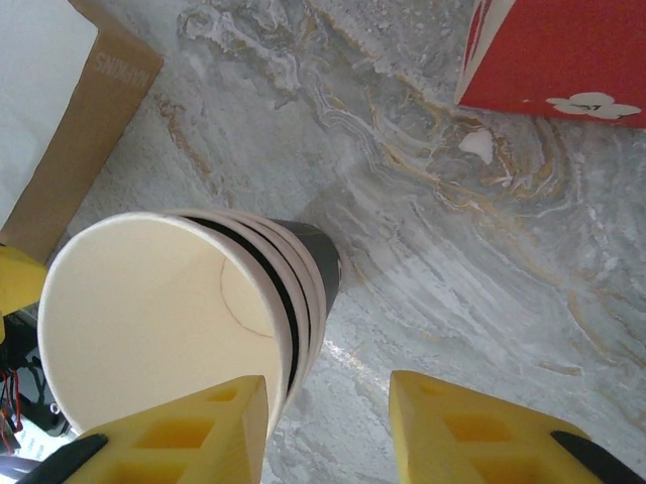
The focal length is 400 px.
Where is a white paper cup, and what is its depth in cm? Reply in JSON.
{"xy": [159, 312], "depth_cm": 18.0}
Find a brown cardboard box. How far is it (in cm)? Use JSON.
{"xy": [122, 68], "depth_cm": 25.7}
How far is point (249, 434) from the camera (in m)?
0.075
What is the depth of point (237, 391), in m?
0.080
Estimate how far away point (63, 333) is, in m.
0.136
